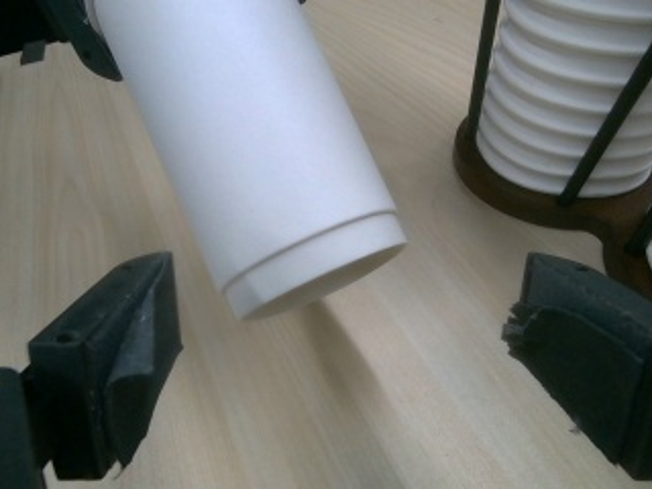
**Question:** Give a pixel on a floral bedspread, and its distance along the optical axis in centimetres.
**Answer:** I can't find the floral bedspread in this picture.

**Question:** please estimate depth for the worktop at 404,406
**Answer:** ~16.8 cm.

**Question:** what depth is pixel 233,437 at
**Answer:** ~16.3 cm.

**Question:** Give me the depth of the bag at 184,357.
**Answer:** I can't tell, because I don't see any bag.

